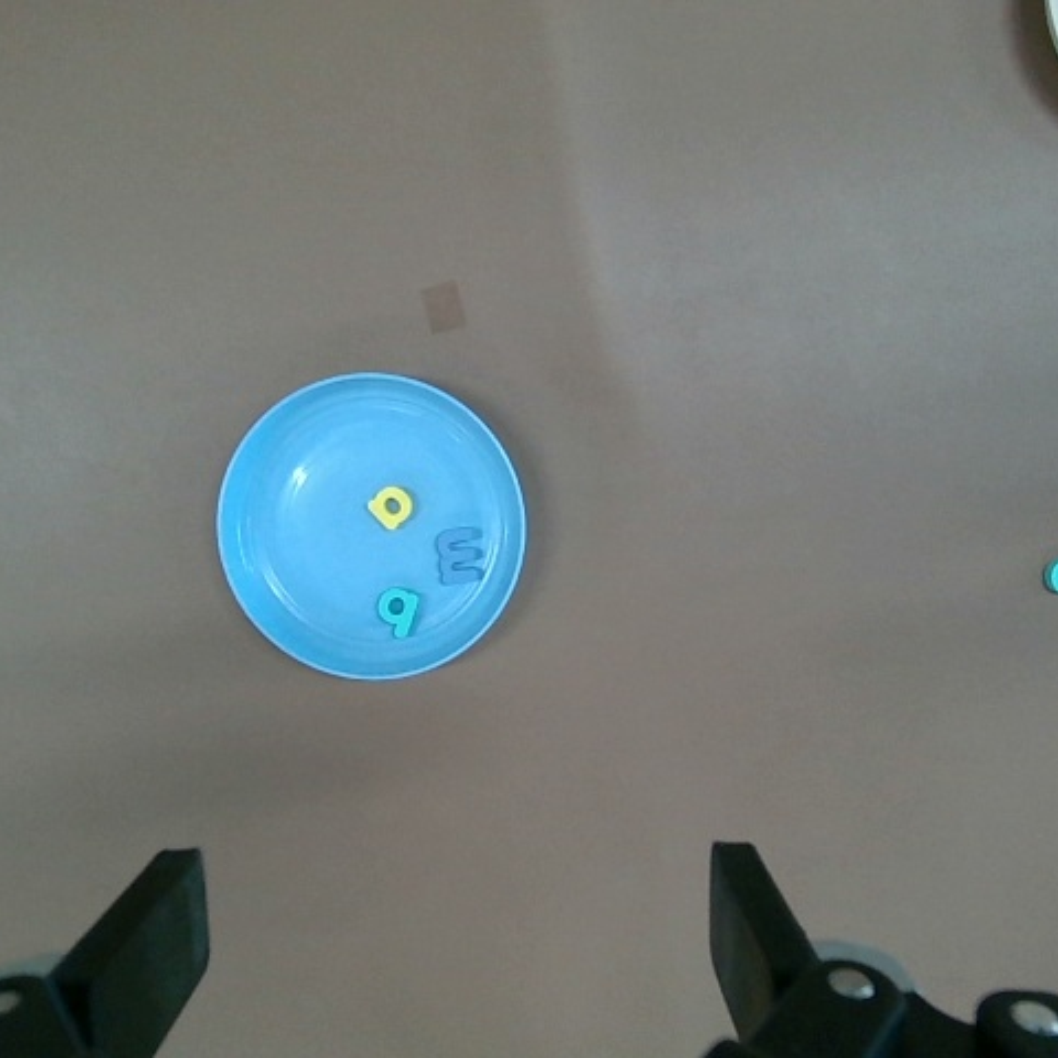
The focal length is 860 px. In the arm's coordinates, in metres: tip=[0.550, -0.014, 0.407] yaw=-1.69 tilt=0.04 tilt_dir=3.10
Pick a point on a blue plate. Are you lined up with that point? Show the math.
Blue plate: pixel (373, 527)
Spot straight below the gripper: (499, 555)
Gap right in the image ~ -0.083 m
Gap up in the image ~ 0.019 m
Image right, in the arm's axes = (cos(yaw), sin(yaw)) = (cos(-1.69), sin(-1.69)) = (-0.119, -0.993)
Image up, in the arm's axes = (-sin(yaw), cos(yaw)) = (0.993, -0.119)
Move = gap right * image right + gap up * image up = -0.083 * (-0.119, -0.993) + 0.019 * (0.993, -0.119) = (0.029, 0.080) m
New position = tip + move = (0.550, -0.014) + (0.029, 0.080) = (0.579, 0.066) m
Distance to move = sqrt(0.029**2 + 0.080**2) = 0.085 m
Lined up (within 0.02 m)? 0.085 >= 0.02, so no
